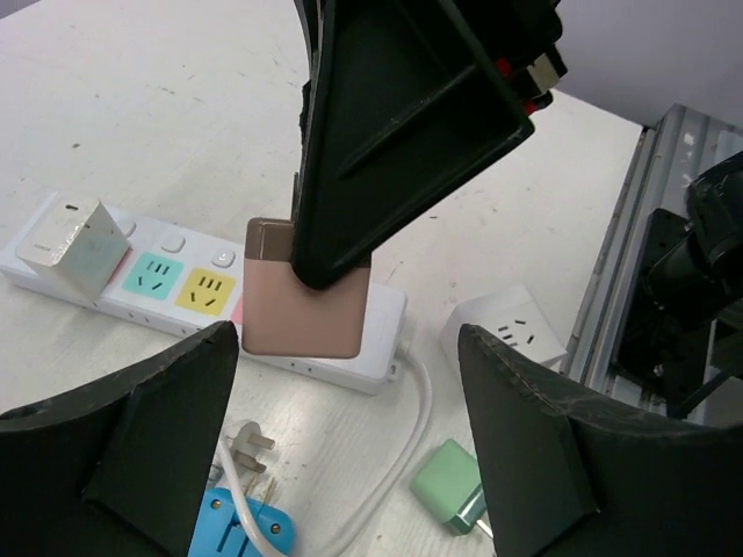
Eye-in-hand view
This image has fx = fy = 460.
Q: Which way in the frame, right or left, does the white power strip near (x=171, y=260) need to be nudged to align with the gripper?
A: Right
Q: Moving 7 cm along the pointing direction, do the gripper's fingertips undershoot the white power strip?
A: Yep
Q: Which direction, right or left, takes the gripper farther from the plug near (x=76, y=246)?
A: Right
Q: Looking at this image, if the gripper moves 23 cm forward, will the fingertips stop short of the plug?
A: Nope
